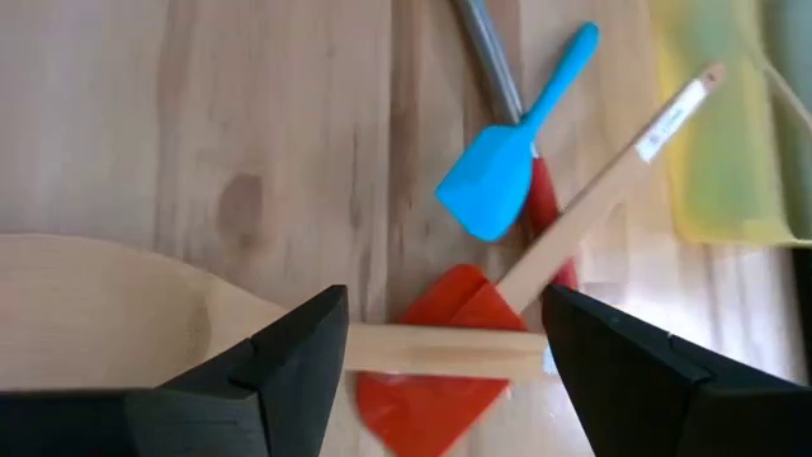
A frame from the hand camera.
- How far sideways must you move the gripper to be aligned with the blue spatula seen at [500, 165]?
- 29 mm to the right
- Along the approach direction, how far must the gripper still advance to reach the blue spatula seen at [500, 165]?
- around 91 mm
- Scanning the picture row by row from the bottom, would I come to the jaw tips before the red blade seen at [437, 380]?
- no
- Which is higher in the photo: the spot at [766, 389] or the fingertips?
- the fingertips
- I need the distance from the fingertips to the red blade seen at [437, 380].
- around 88 mm
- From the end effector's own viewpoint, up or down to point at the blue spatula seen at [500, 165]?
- up
